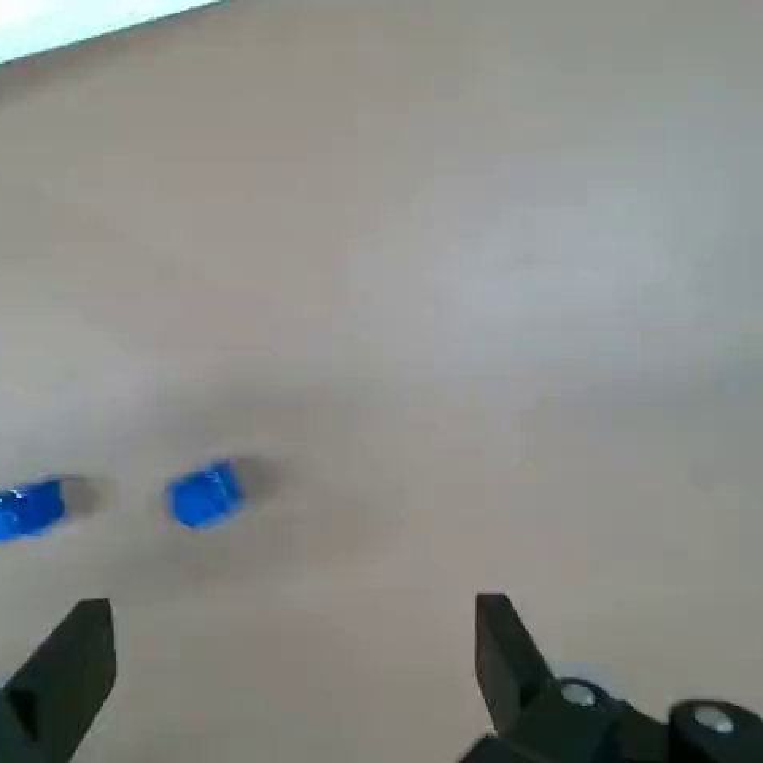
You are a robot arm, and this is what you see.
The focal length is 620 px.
side offset from the fingertips to the blue block located at <16, 512>: 19.5 centimetres left.
forward reach from fingertips to the blue block located at <16, 512>: 22.9 centimetres.
